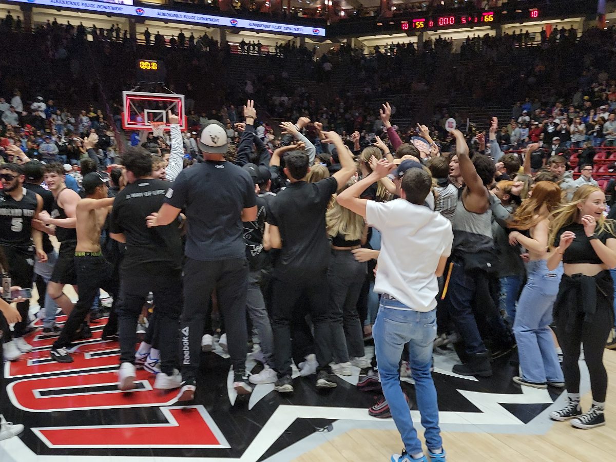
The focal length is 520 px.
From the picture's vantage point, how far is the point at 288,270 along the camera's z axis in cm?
376

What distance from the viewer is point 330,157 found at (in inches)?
234

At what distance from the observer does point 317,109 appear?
2352 cm

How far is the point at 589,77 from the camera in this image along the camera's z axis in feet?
62.5

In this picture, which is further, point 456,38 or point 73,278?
point 456,38

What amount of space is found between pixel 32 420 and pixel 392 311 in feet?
8.64

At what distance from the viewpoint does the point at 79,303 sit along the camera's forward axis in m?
4.61

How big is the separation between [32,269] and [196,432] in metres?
2.55

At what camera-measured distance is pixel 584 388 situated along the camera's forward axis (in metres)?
4.20

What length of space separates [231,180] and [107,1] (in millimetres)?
20818

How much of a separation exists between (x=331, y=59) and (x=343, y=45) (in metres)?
1.66

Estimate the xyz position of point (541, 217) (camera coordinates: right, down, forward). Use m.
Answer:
(1.74, -0.10, 3.87)

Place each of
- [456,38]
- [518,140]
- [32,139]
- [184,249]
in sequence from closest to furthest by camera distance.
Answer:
[184,249] → [32,139] → [518,140] → [456,38]

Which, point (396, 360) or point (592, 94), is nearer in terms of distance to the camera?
point (396, 360)

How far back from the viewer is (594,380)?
342 cm

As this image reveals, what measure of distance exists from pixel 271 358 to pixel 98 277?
1.73m

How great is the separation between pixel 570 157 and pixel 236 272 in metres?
13.7

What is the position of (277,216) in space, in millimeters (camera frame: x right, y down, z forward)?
(-220, -103, 3784)

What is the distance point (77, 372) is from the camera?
173 inches

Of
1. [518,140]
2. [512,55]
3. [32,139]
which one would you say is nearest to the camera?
[32,139]

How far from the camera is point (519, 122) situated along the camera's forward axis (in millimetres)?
17715

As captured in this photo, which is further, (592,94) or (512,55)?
(512,55)

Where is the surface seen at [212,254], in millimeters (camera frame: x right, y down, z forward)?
(-654, 161, 3552)
